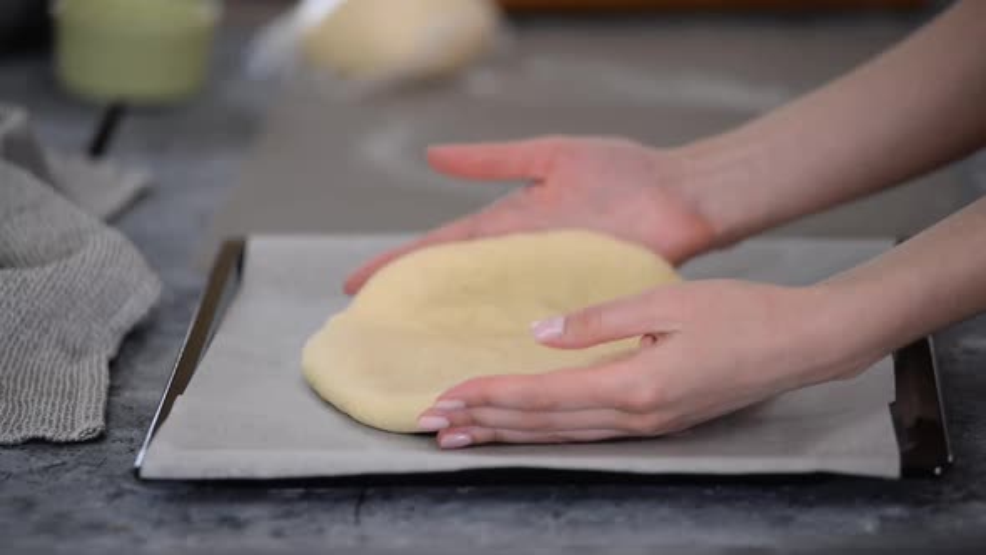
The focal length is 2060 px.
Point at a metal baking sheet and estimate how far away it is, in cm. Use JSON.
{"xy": [498, 458], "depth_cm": 92.6}
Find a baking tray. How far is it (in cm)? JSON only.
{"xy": [903, 412], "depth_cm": 97.0}
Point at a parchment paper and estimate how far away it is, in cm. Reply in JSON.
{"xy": [316, 437], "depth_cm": 95.2}
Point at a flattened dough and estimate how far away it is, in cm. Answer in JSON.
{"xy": [467, 318], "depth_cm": 105.2}
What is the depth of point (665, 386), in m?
0.91
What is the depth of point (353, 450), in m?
0.93
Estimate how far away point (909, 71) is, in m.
1.11
